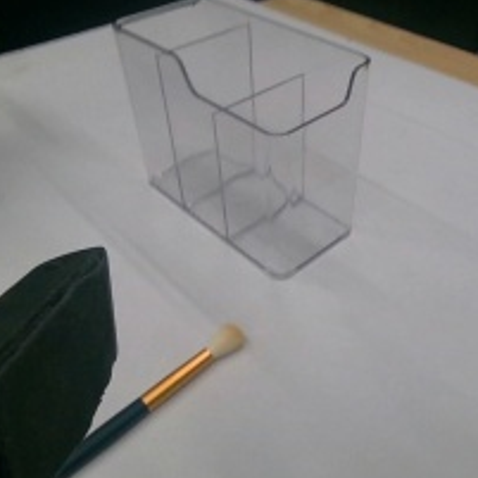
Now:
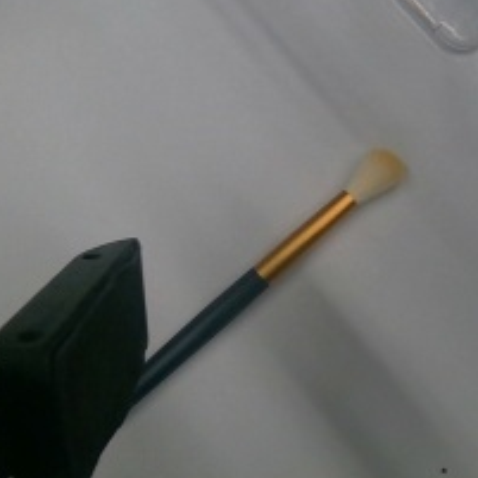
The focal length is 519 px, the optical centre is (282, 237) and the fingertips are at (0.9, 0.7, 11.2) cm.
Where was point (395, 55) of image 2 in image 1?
[242, 282]
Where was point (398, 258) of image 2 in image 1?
[244, 389]
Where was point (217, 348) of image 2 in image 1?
[105, 462]
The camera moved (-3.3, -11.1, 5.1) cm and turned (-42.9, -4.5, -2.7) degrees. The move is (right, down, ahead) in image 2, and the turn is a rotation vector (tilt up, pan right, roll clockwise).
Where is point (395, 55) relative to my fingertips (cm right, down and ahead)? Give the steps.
Match in image 1: (242, 282)
Lens distortion: small
With the camera's turn undone = (242, 282) rotated by (42.9, 4.5, 2.7) degrees = (289, -169)
Shift in y = -169 − 55 = -224 px
Pixels from centre = -169 − 237 = -406 px
Depth = (focal length × move down − pixels from centre × move ahead) / shift = (519 × (-11.1) − (-406) × 5.1) / (-224) = (-5760.9 − (-2070.6)) / (-224) = -3690.3 / (-224) = 16.5 cm
Right of the camera = (x − centre x) × depth / focal length = (395 − 282) × 16.5 / 519 = 3.6 cm
Down from the camera = (y − centre y) × depth / focal length = (55 − 237) × 16.5 / 519 = -5.8 cm
Offset = (right, down, depth) − fingertips = (3.6, -5.8, 16.5) − (0.9, 0.7, 11.2) = (2.7, -6.5, 5.3) cm
Between the fingers? no
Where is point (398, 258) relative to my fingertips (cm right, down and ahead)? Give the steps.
Match in image 1: (244, 389)
Lens distortion: small
With the camera's turn undone = (244, 389) rotated by (42.9, 4.5, 2.7) degrees = (288, -24)
Shift in y = -24 − 258 = -282 px
Pixels from centre = -24 − 237 = -261 px
Depth = (focal length × move down − pixels from centre × move ahead) / shift = (519 × (-11.1) − (-261) × 5.1) / (-282) = (-5760.9 − (-1331.1)) / (-282) = -4429.8 / (-282) = 15.7 cm
Right of the camera = (x − centre x) × depth / focal length = (398 − 282) × 15.7 / 519 = 3.5 cm
Down from the camera = (y − centre y) × depth / focal length = (258 − 237) × 15.7 / 519 = 0.6 cm
Offset = (right, down, depth) − fingertips = (3.5, 0.6, 15.7) − (0.9, 0.7, 11.2) = (2.6, -0.1, 4.5) cm
Between the fingers? no
